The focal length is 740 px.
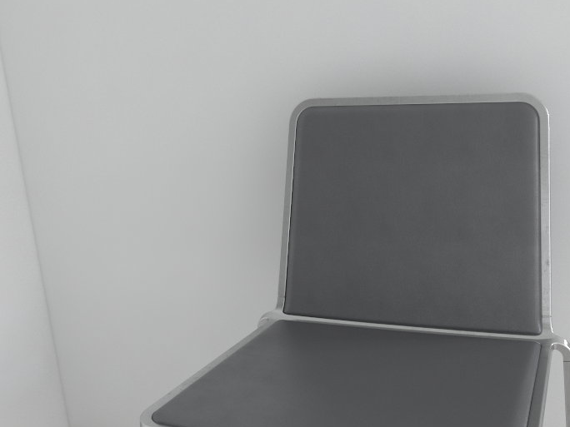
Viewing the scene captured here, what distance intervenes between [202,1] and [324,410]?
32.6 inches

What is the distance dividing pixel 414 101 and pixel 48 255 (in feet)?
3.12

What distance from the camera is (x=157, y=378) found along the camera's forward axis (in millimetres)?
1669

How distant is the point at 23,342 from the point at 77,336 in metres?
0.12

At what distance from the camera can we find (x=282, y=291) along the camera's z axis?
1.26 m

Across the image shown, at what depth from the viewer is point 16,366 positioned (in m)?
1.66

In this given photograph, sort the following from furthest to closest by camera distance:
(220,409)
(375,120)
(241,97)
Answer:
1. (241,97)
2. (375,120)
3. (220,409)

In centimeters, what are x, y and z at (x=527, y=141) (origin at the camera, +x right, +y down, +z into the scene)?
(36, -11, 109)

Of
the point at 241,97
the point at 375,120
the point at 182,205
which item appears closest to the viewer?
the point at 375,120

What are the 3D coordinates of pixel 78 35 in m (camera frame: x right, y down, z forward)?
(-0.41, -0.35, 1.52)

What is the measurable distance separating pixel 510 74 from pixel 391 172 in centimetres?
26

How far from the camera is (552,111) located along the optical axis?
1.19 meters

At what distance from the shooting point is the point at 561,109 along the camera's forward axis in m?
1.18

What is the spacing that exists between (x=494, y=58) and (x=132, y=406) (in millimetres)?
1117

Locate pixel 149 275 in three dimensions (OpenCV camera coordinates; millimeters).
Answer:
(-290, 135, 1604)

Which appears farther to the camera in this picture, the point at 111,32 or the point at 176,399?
the point at 111,32

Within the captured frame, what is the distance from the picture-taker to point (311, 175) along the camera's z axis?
123 centimetres

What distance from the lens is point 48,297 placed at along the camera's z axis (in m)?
1.74

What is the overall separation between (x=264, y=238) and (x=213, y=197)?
13 centimetres

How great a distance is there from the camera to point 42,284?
1731 mm

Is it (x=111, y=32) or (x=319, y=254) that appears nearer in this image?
(x=319, y=254)

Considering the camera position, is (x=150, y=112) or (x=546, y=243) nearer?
(x=546, y=243)

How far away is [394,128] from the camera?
1171 mm
